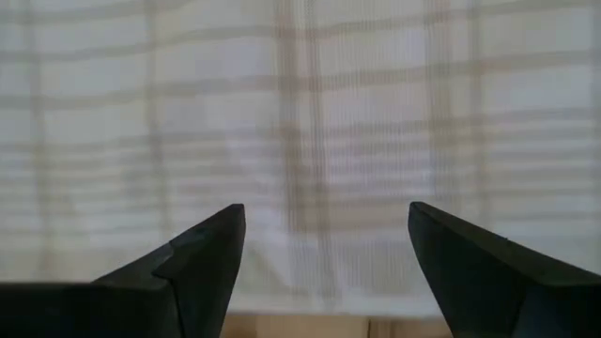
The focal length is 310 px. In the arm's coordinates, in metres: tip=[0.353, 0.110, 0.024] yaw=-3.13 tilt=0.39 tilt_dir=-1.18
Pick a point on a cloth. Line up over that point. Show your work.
Cloth: at (322, 112)
Spot straight below the gripper: (333, 212)
Gap right in the picture ≈ -0.004 m
Gap up in the picture ≈ 0.044 m
Picture right, in the arm's axes = (cos(yaw), sin(yaw)) = (cos(-3.13), sin(-3.13)) = (-1.000, -0.012)
Picture up, in the arm's axes = (-sin(yaw), cos(yaw)) = (0.012, -1.000)
Move = gap right × picture right + gap up × picture up = -0.004 × (-1.000, -0.012) + 0.044 × (0.012, -1.000) = (0.005, -0.044) m
New position = tip + move = (0.353, 0.110) + (0.005, -0.044) = (0.358, 0.066) m
Distance to move = √(0.005² + (-0.044)²) = 0.044 m
Lined up before moving (within 0.02 m)? 0.044 ≥ 0.02, so no
